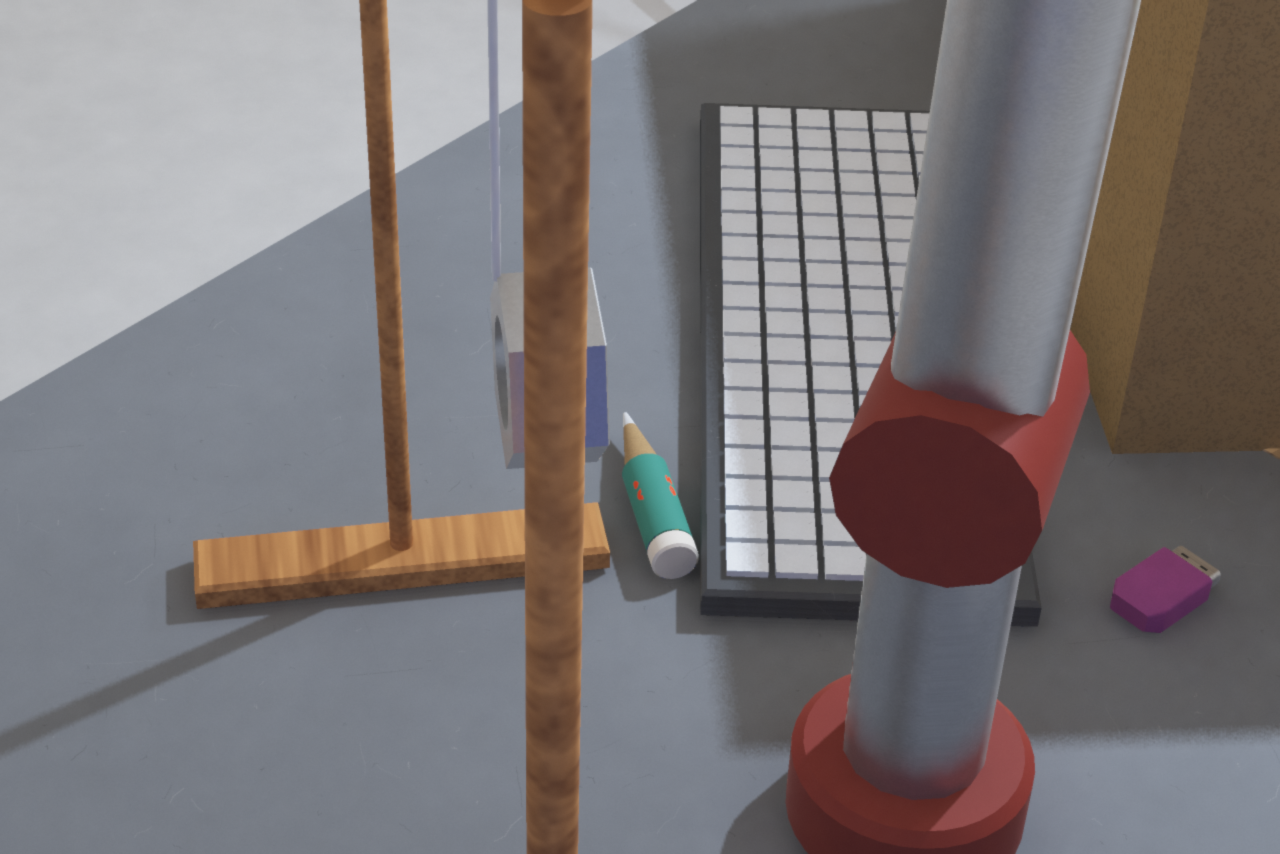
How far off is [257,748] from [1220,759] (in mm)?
349

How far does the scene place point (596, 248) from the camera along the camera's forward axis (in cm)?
105.4

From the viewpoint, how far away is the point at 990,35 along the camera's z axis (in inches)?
22.55

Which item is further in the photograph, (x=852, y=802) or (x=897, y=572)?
(x=852, y=802)

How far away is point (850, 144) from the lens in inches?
43.27

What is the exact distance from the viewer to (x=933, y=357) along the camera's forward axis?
2.101 feet

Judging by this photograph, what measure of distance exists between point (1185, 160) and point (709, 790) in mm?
300

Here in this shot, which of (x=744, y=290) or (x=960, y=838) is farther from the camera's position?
(x=744, y=290)

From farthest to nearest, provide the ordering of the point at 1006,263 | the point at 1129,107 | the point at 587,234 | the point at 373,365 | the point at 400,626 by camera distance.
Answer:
the point at 373,365 > the point at 1129,107 > the point at 400,626 > the point at 1006,263 > the point at 587,234

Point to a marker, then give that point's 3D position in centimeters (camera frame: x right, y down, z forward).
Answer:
(656, 507), at (0.7, 3.2, 88.6)

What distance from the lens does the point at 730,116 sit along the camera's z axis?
1.116 metres

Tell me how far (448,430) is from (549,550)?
61.5cm

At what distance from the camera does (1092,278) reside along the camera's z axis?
3.194ft

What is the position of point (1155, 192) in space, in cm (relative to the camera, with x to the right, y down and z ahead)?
(20.2, -9.2, 88.1)

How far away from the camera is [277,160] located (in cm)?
219.9

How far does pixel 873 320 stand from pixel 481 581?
0.740ft

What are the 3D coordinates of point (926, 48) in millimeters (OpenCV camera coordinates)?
(154, -204, 1207)

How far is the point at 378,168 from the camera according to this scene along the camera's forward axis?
0.760 meters
